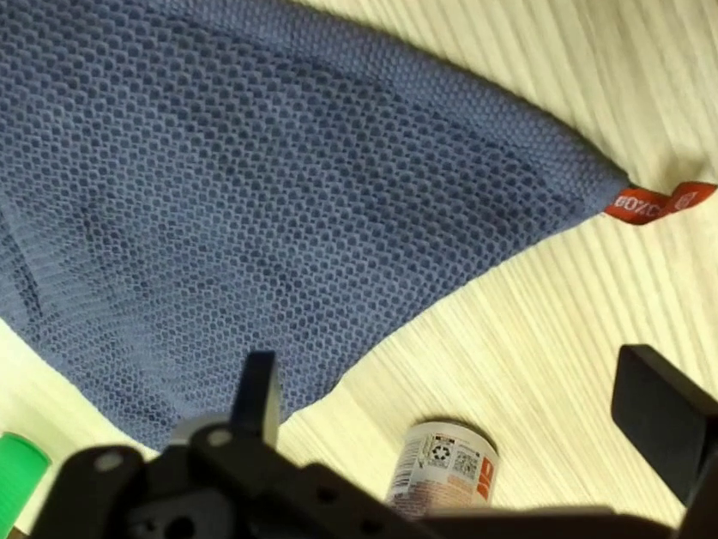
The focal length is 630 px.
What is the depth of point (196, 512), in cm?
10.6
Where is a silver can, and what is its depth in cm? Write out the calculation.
Position in the image: (443, 464)
Edges: (397, 462), (494, 479)
Apparent span = sqrt((494 - 397)^2 + (479 - 462)^2) = 98 px
Real span: about 5.3 cm
Distance = focal length * real span / apparent span = 630 * 5.3 / 98 = 34.1 cm
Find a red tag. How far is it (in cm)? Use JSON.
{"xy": [662, 203], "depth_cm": 22.9}
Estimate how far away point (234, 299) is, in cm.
30.0
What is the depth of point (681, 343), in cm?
27.3
